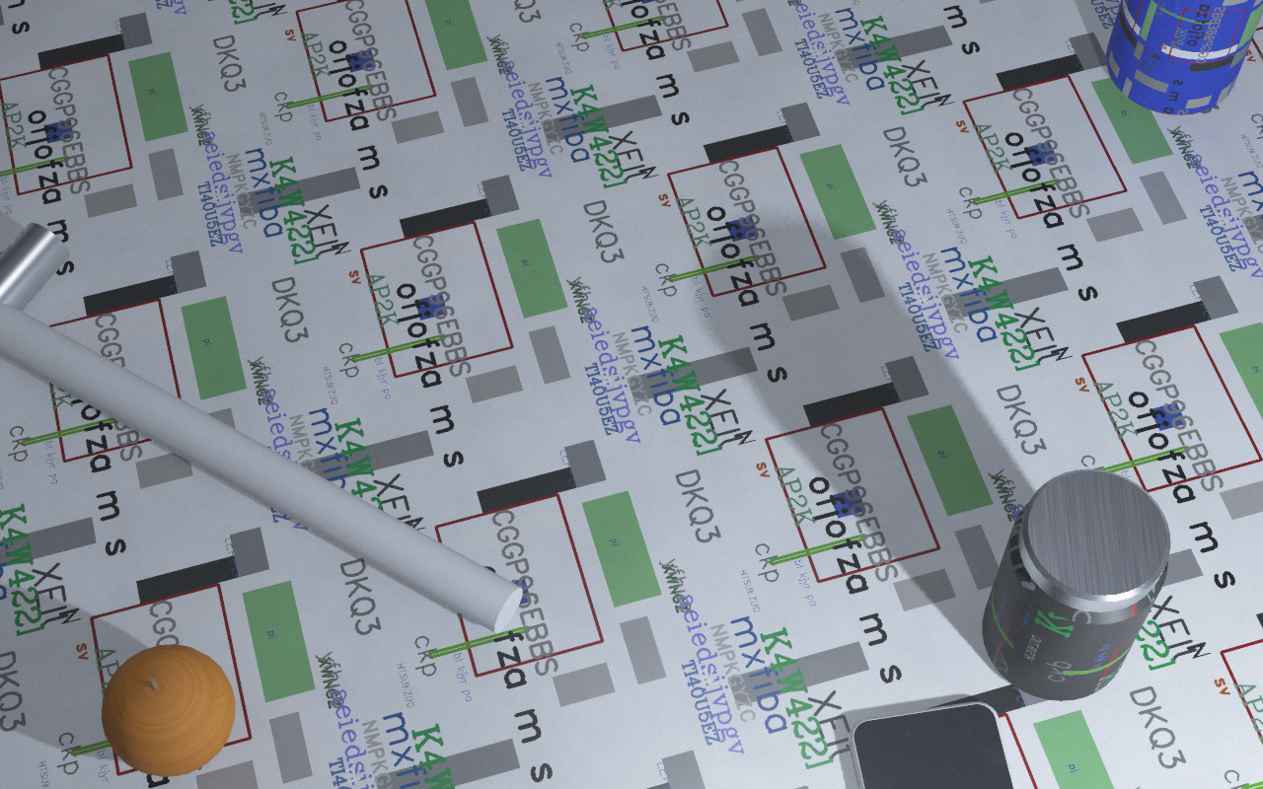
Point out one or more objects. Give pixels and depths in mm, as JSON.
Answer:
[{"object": "jar", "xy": [1076, 584], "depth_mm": 860}]

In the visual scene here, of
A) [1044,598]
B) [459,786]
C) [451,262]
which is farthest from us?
[451,262]

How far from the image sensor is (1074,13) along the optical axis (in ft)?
3.81

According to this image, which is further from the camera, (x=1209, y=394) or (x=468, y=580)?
(x=1209, y=394)

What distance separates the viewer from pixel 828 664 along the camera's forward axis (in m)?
0.97

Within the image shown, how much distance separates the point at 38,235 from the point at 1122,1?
58.8cm

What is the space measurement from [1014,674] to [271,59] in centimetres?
53.9

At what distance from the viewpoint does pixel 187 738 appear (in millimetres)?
907

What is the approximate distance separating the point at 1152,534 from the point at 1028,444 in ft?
0.52

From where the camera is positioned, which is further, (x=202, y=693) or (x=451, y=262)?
(x=451, y=262)

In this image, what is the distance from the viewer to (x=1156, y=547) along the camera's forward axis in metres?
0.87

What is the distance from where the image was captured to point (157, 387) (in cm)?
102.6

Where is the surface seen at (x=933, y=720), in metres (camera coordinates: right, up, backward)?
(0.140, -0.151, -0.945)

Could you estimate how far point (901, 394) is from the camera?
1040 mm

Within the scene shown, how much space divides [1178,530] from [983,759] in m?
0.16

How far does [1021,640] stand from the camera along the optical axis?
0.92m

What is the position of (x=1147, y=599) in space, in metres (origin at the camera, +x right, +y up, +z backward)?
(0.221, -0.088, -0.876)

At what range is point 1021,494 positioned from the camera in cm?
101.1
